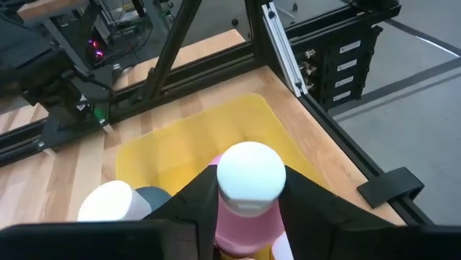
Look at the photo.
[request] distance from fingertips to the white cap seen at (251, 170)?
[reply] The white cap seen at (251, 170) is 18 millimetres away.
